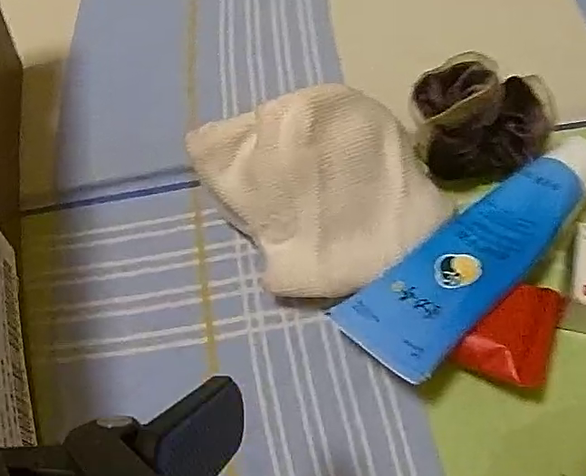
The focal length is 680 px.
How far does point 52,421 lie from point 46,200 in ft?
0.342

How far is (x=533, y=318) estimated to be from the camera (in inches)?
9.55

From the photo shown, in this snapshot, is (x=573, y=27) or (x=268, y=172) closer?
(x=268, y=172)

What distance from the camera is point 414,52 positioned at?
0.340 m

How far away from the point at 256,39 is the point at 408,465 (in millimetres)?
227

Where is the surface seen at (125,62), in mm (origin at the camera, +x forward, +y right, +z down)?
(343, -91, -91)

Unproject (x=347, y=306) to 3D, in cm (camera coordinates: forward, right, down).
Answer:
(24.9, 2.0, 2.5)

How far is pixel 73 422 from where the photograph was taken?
0.252 metres

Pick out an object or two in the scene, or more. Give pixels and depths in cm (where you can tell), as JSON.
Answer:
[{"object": "blue tube", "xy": [474, 255], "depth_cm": 25.8}, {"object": "dark hair tie", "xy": [483, 110]}, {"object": "white sock", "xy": [315, 183], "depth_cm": 25.4}, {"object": "red packet", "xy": [514, 337], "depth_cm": 23.8}]

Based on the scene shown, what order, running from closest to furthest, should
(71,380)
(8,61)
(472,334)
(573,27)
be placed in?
(472,334) < (71,380) < (8,61) < (573,27)

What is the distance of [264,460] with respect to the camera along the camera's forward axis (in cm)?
24.1

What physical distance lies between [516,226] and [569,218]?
2.4cm

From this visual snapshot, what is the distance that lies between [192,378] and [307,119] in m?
0.109

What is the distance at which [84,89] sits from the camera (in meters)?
0.336

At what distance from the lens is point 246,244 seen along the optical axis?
11.35 inches

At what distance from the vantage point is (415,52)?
1.117 feet

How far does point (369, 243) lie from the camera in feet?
0.863

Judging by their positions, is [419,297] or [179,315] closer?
[419,297]
